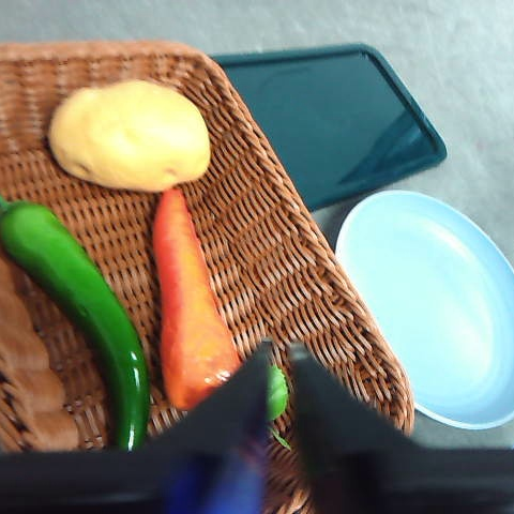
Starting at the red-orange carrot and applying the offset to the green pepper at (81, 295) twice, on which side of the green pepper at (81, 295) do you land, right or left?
Left

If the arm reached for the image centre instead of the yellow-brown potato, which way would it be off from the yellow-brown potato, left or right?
Right

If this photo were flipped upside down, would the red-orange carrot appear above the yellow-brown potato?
Yes

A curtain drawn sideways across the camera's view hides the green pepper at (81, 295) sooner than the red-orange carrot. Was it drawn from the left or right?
Left

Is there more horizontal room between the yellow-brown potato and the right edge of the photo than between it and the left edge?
Yes

